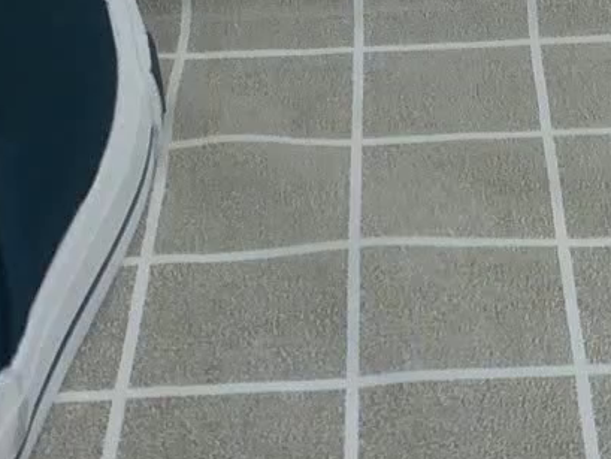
| less depth (the point at column 135, row 100 vs the point at column 271, row 120) | point at column 135, row 100 |
| less depth (the point at column 20, row 171 vs the point at column 563, row 2) | point at column 20, row 171 |
| dist the point at column 323, row 302 to the point at column 171, row 323 (m) | 0.03 |
